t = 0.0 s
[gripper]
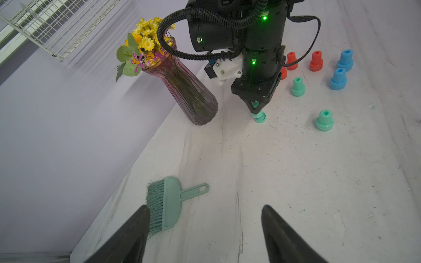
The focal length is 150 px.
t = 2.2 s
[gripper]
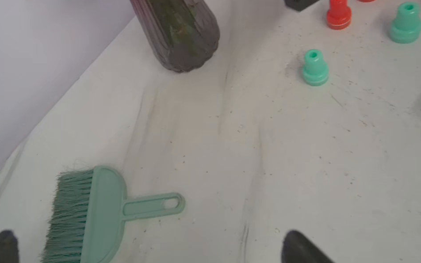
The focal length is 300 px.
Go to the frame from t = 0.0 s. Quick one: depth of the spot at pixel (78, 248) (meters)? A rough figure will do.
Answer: Looks like 0.47 meters.
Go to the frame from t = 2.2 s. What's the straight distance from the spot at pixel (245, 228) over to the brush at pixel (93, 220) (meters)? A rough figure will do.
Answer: Roughly 0.19 meters in a straight line.
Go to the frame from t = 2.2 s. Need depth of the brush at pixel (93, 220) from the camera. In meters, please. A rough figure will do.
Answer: Estimated at 0.38 meters.
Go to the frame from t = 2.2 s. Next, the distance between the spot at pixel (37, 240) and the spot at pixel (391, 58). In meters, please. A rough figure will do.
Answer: 0.48 meters
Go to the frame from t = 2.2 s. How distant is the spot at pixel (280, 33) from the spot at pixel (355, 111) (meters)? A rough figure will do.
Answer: Roughly 0.14 meters.
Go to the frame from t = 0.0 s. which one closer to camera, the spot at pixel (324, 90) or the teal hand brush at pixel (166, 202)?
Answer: The spot at pixel (324, 90) is nearer the lens.
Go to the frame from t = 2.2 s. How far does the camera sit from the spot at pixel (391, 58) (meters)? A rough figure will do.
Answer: Its depth is about 0.35 meters.
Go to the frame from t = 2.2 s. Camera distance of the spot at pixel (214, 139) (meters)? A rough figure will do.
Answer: About 0.38 meters from the camera.
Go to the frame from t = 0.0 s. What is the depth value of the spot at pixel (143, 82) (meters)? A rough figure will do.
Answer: Roughly 0.51 meters.
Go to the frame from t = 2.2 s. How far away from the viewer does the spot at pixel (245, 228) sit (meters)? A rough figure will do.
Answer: I'd estimate 0.33 meters.
